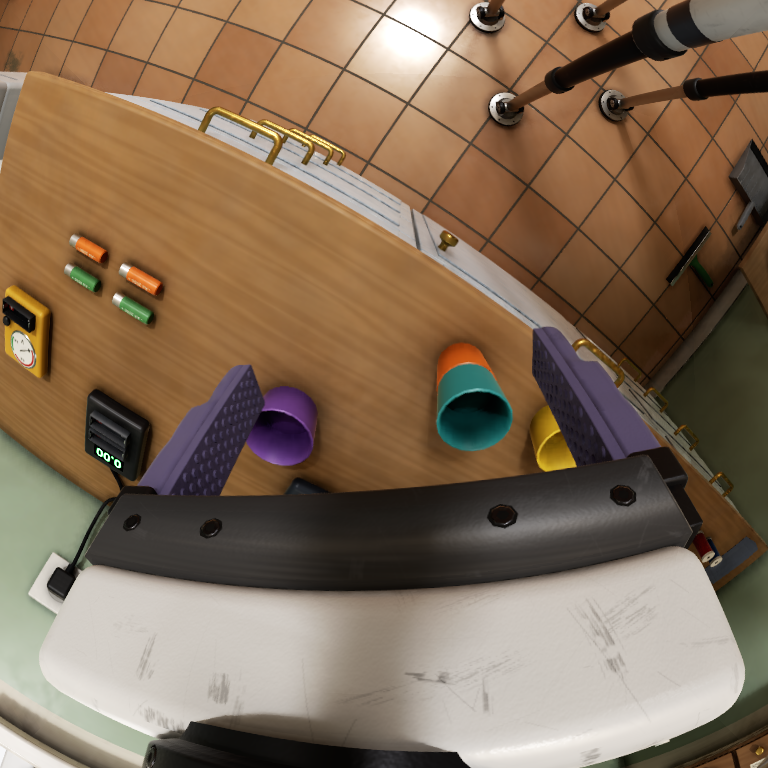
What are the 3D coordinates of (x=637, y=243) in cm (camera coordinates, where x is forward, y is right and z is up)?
(100.5, 79.1, 43.9)

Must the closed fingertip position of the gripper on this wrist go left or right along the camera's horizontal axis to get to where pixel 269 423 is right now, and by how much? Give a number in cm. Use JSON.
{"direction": "left", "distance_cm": 12.4}

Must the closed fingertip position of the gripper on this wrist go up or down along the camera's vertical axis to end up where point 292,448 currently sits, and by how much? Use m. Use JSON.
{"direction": "down", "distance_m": 0.073}

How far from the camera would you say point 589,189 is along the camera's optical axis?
3.088 feet

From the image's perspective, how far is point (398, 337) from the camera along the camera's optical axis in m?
0.353

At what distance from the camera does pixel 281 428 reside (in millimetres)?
411

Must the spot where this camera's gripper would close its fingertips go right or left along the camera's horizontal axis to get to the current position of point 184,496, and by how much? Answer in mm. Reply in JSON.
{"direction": "left", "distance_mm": 43}

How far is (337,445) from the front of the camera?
42.2cm

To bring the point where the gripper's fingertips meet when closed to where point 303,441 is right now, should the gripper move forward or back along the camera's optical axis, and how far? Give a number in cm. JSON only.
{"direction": "forward", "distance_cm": 24.6}

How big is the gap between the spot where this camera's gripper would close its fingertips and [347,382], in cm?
23.1

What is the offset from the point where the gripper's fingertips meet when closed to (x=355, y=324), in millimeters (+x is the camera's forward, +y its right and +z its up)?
(196, -28, 47)

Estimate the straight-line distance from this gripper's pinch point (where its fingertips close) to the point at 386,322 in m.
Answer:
0.200

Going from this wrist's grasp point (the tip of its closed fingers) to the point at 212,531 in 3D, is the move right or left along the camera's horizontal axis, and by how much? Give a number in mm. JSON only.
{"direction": "left", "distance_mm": 33}

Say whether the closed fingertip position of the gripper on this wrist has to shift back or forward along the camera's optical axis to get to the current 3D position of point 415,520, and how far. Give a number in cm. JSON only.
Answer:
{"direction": "back", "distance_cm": 9.3}

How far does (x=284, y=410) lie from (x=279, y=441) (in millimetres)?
71

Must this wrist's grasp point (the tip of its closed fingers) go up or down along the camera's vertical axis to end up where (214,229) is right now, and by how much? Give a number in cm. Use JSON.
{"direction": "up", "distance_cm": 12.9}

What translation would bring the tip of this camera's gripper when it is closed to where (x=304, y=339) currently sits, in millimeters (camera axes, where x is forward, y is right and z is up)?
(206, -76, 35)

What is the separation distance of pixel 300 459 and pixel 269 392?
0.073m

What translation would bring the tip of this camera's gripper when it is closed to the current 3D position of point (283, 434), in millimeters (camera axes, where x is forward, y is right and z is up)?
(260, -110, -60)

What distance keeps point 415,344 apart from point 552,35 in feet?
3.535
